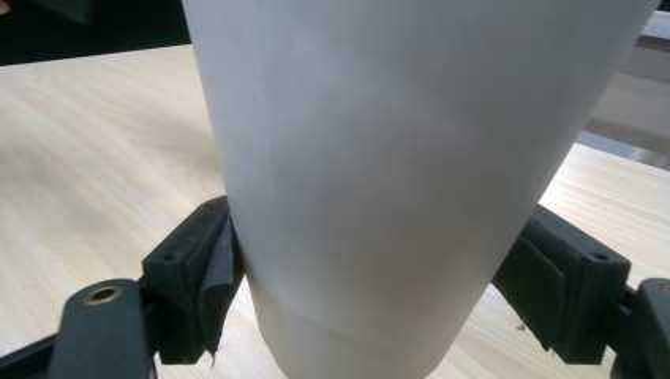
Measured point to point, the surface at <286, 106> and the surface at <54, 109> are 41.4 centimetres apart.
The estimated distance from the surface at <485, 79> to the surface at <294, 291> is 4.7 centimetres.
The direct distance between the surface at <109, 79> and the surface at <59, 237> works out to 30.7 centimetres.
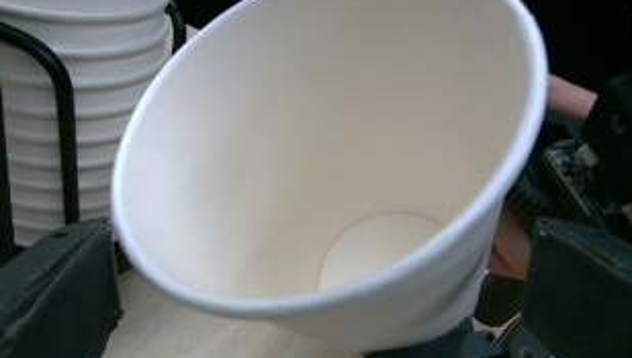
Measured point to point, the surface at <121, 346> and the surface at <504, 17> are 20.2 centimetres apart.
The estimated distance from the surface at <31, 17> to the surface at <536, 344> is 19.3 centimetres.
The direct distance between the surface at <299, 84> and the surface at <268, 50> works out to 1.3 centimetres.
